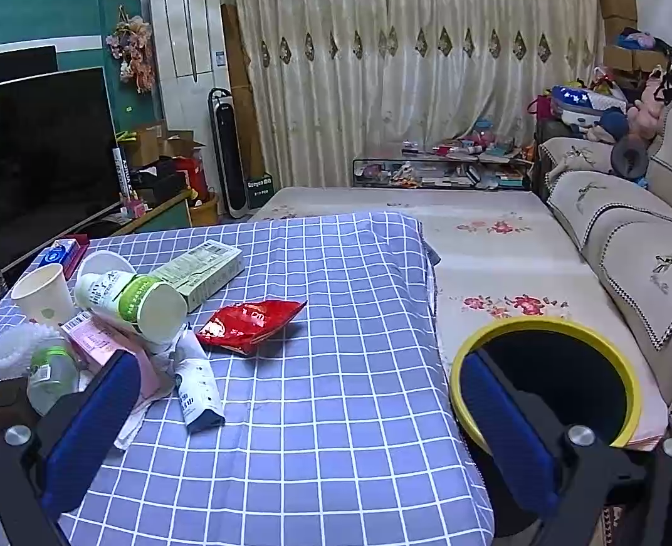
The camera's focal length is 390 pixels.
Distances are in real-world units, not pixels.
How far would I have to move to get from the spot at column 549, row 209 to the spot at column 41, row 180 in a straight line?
272 cm
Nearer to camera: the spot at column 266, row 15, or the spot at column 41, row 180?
The spot at column 41, row 180
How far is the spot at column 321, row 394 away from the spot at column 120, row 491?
18 cm
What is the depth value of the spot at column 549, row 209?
199 cm
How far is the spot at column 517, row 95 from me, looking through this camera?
237 cm
